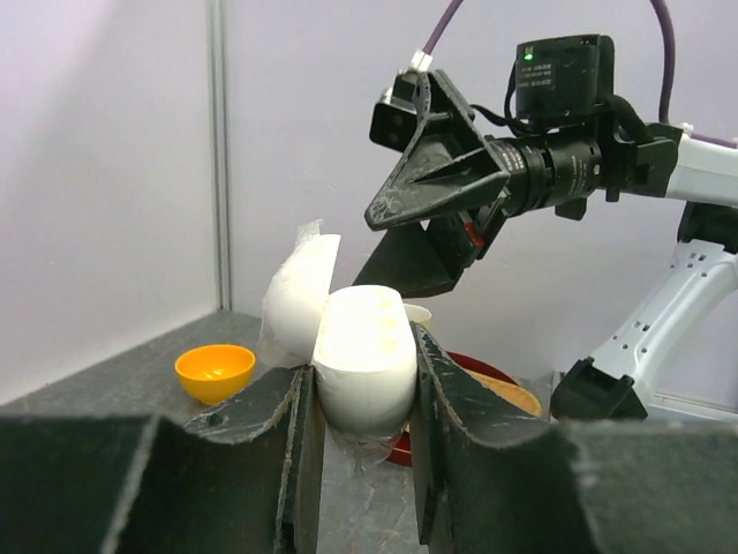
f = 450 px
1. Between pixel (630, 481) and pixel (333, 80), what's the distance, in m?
Around 0.90 meters, point to point.
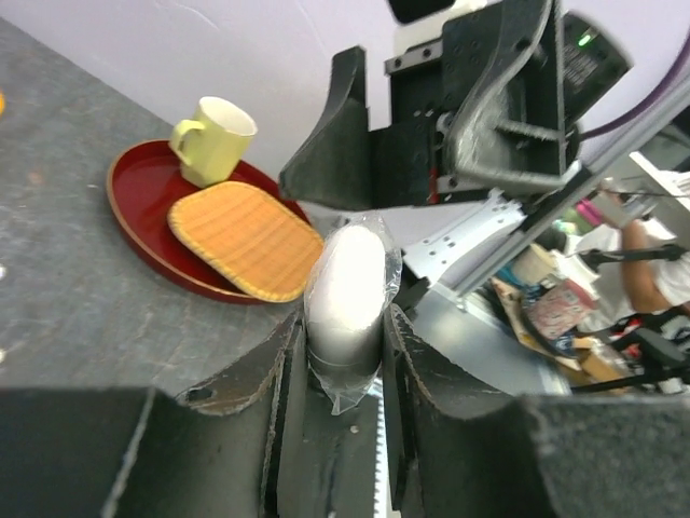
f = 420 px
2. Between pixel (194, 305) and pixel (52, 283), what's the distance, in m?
Around 0.14 meters, point to point.
